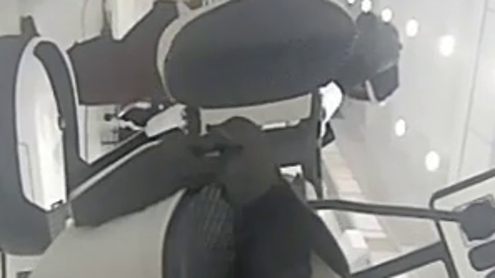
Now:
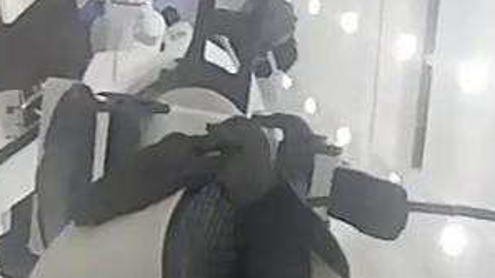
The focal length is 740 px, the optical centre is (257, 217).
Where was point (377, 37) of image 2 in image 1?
[474, 63]
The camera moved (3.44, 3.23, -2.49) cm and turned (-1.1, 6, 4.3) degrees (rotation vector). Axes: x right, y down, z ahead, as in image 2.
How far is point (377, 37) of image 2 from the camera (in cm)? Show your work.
Same point in image 1: (474, 63)
Lens distortion: small
Without the rotation = (474, 63) rotated by (1.1, -6, -4.3) degrees = (381, 39)
Disparity in x = 381 − 377 = 4 px, too small to triangulate
Estimated depth ≈ 687.0 cm
